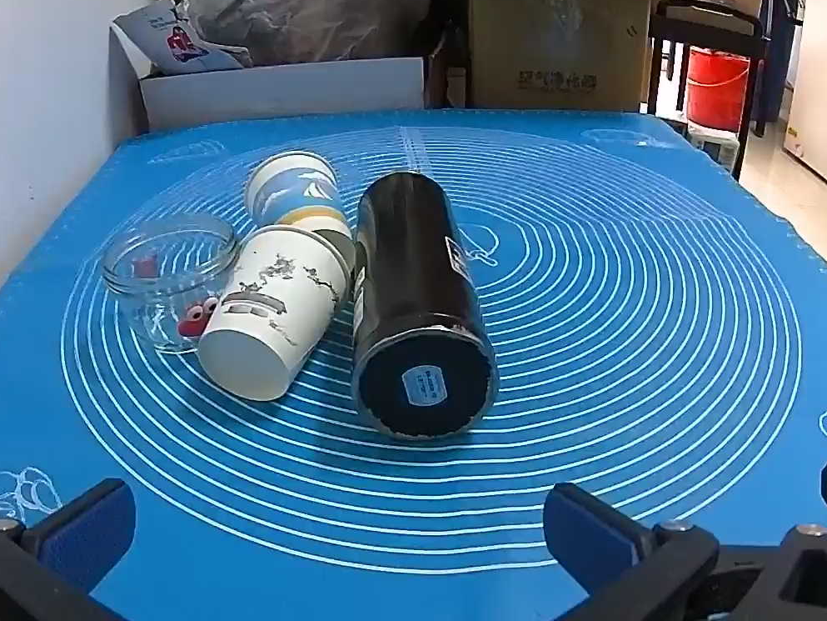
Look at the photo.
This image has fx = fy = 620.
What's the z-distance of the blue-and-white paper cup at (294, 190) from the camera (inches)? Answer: The range from the camera to the blue-and-white paper cup at (294, 190) is 16.1in.
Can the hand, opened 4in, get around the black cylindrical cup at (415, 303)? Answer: yep
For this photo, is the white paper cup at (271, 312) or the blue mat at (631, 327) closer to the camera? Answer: Depth-wise, of the white paper cup at (271, 312) and the blue mat at (631, 327), the nearer is the white paper cup.
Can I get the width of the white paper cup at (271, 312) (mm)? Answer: The estimated width of the white paper cup at (271, 312) is 57mm.
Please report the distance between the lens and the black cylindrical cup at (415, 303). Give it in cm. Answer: From the lens, the black cylindrical cup at (415, 303) is about 28.4cm away.
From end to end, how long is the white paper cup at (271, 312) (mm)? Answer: The longest measurement of the white paper cup at (271, 312) is around 99mm.
